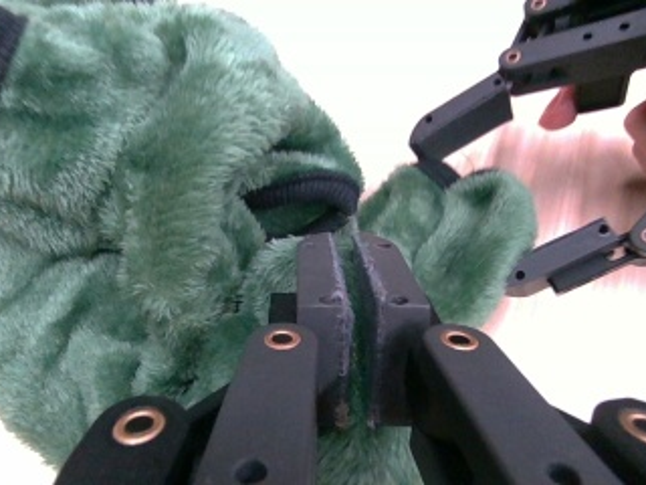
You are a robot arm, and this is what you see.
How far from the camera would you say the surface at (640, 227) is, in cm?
Approximately 13.7 cm.
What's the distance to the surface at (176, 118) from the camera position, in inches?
Approximately 4.8 in.
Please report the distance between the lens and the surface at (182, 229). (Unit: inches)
Approximately 4.6 in.
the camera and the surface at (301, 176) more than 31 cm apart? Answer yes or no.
No.
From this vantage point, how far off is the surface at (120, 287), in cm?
Approximately 11.9 cm.
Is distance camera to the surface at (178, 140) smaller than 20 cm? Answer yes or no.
Yes.
